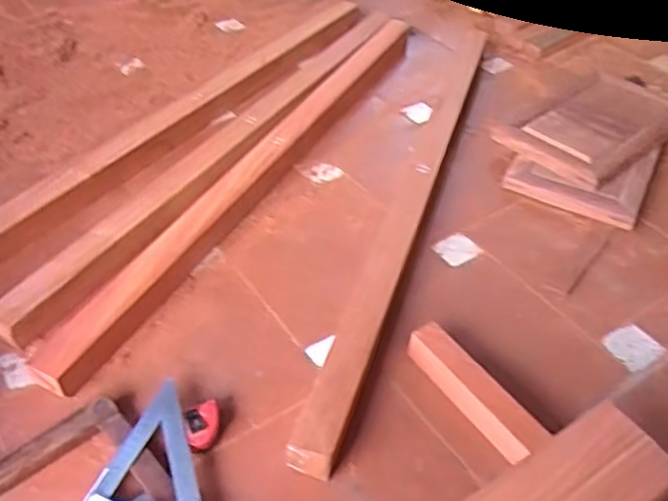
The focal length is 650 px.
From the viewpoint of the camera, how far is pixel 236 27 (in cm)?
174.1

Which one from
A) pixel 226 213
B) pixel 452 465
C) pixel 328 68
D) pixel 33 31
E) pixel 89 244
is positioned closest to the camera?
pixel 452 465

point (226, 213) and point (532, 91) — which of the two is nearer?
point (226, 213)

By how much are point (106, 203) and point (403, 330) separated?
586 millimetres

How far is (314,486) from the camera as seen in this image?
78.9cm

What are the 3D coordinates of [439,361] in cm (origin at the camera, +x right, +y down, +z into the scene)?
(14.6, 15.4, 89.5)

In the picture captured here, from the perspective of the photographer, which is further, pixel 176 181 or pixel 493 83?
pixel 493 83

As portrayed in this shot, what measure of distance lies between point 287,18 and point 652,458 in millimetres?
1509

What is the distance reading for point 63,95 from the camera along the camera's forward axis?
1433 mm

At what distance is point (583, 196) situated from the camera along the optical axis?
1174 mm

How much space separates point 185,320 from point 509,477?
20.44 inches

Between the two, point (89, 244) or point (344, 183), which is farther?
point (344, 183)

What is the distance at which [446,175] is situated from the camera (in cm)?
128.3

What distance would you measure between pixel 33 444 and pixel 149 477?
0.150 meters

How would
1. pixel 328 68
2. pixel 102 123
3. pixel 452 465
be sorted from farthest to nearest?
pixel 328 68, pixel 102 123, pixel 452 465

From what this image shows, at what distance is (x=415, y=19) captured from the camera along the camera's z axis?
176.6 centimetres

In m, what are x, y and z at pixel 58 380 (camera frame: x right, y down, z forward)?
(-0.361, 0.170, 0.849)

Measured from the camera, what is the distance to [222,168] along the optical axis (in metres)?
1.205

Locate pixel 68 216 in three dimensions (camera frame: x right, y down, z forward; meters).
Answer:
(-0.463, -0.059, 1.133)

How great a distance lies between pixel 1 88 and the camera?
1471 millimetres

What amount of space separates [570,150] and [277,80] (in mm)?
647

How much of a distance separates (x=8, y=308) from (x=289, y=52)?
3.016ft

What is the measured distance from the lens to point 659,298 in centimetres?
104.5
